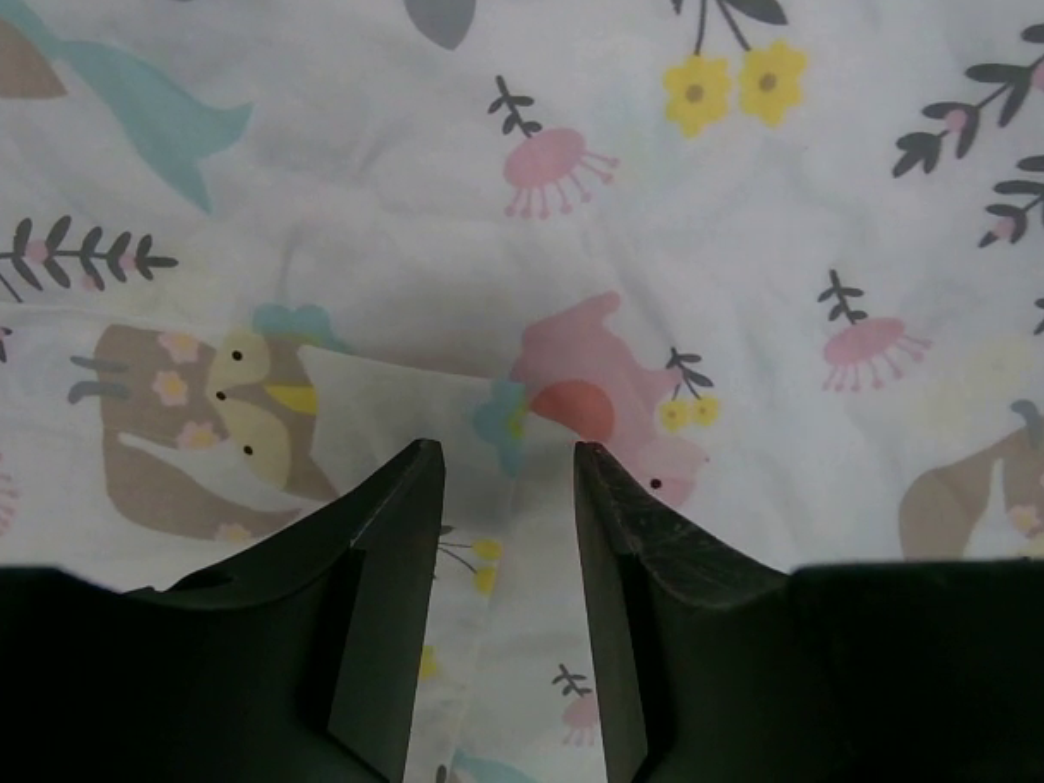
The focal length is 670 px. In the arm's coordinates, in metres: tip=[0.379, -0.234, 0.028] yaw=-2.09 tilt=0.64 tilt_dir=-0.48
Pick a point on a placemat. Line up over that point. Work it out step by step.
Placemat: pixel (783, 200)
Where the gripper would land: (505, 444)
Offset right in the image ≈ 0.059 m
Offset up in the image ≈ 0.054 m
Image right, in the arm's axes = (cos(yaw), sin(yaw)) = (cos(-2.09), sin(-2.09)) = (-0.496, -0.868)
Image up, in the arm's axes = (-sin(yaw), cos(yaw)) = (0.868, -0.496)
Move = offset right × image right + offset up × image up = 0.059 × (-0.496, -0.868) + 0.054 × (0.868, -0.496) = (0.018, -0.078) m
Goal = tip + move = (0.379, -0.234) + (0.018, -0.078) = (0.397, -0.312) m
Length of the move = √(0.018² + (-0.078)²) = 0.080 m
Lined up before moving (within 0.02 m)? 0.080 ≥ 0.02, so no
